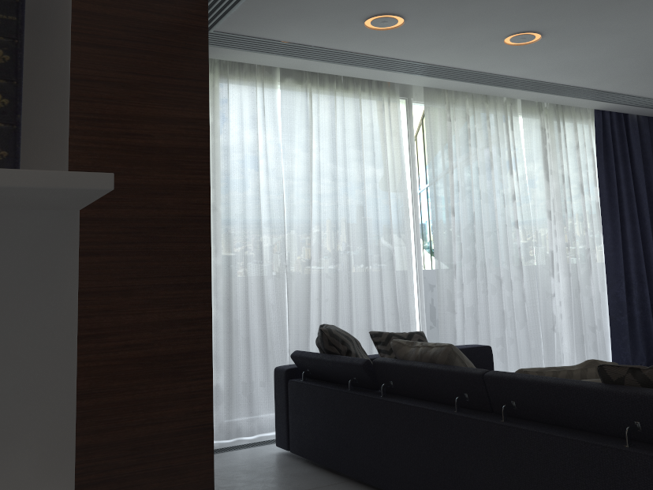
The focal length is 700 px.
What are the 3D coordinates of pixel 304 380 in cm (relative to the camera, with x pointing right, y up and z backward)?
(-12, -77, -411)

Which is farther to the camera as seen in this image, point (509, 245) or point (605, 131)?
point (605, 131)

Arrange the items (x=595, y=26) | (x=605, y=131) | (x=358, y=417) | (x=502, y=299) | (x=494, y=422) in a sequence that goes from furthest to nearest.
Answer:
(x=605, y=131)
(x=502, y=299)
(x=595, y=26)
(x=358, y=417)
(x=494, y=422)

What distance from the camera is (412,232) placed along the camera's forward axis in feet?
18.7

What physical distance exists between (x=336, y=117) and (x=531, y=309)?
2432 millimetres

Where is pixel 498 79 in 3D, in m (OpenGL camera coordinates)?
(1.38, 1.33, -5.45)

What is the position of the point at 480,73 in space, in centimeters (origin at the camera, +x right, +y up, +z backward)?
(120, 133, -528)

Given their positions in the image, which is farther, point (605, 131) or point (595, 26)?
point (605, 131)

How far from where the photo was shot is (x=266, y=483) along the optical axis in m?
3.70

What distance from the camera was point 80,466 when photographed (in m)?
2.67

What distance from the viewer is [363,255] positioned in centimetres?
530

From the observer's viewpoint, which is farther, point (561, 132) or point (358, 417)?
point (561, 132)

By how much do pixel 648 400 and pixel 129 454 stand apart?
1.85 meters

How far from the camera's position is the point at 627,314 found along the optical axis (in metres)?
6.72

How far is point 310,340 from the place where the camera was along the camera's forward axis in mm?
5037

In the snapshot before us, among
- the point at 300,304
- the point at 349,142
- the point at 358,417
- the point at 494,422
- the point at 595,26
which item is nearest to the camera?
the point at 494,422

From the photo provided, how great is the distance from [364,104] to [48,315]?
4791 millimetres

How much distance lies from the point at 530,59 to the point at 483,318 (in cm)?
214

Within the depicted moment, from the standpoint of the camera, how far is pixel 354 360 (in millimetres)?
3629

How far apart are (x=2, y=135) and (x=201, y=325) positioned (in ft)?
7.15

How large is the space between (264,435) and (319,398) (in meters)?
1.15

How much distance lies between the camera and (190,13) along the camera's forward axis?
2982 millimetres

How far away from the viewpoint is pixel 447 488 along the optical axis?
2932 mm
